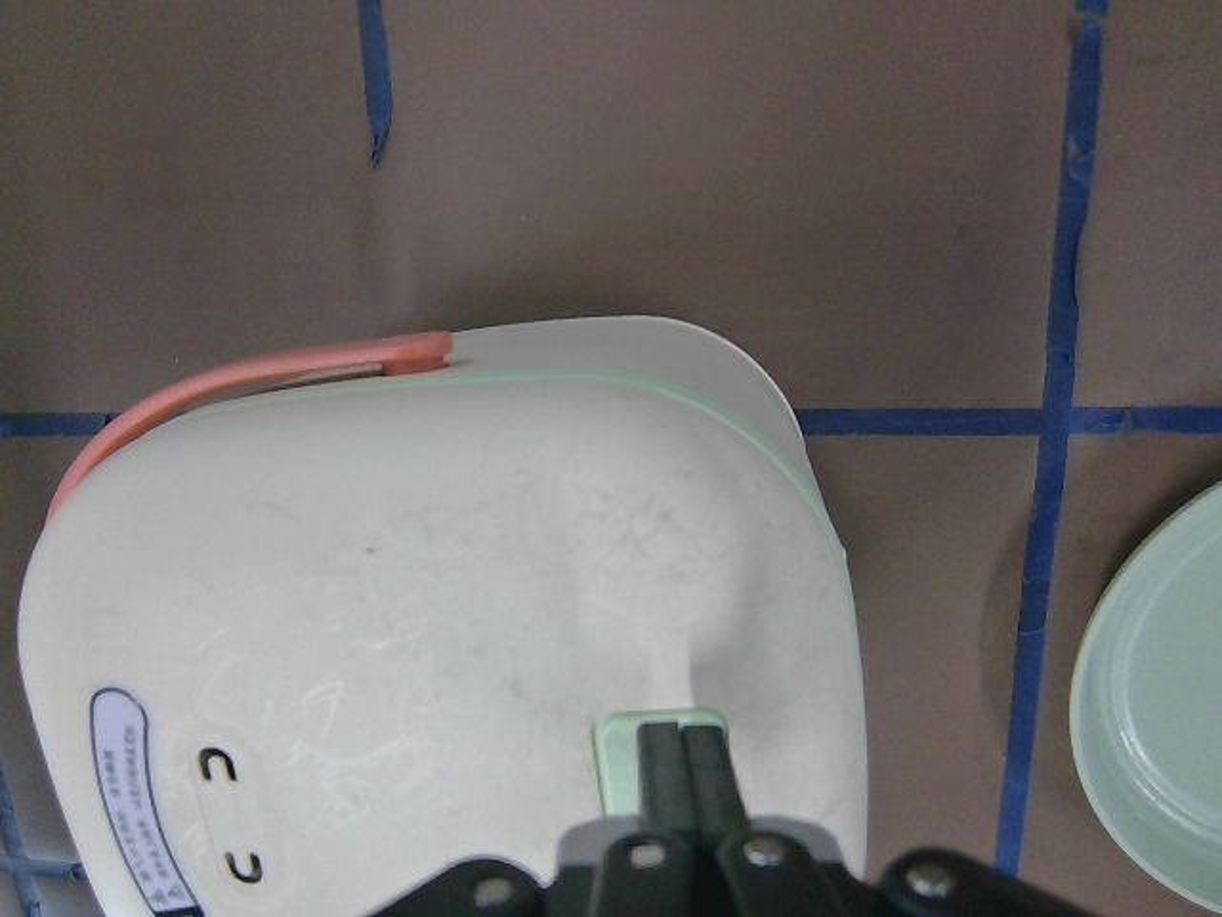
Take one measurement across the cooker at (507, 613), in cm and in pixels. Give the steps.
Real size ~ 17.6 cm
Edges: (18, 655), (851, 585)
Size in the image = sqrt((851 - 18)**2 + (655 - 585)**2) = 836 px
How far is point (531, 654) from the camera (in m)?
0.166
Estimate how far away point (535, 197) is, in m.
0.323
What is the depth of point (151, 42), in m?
0.328
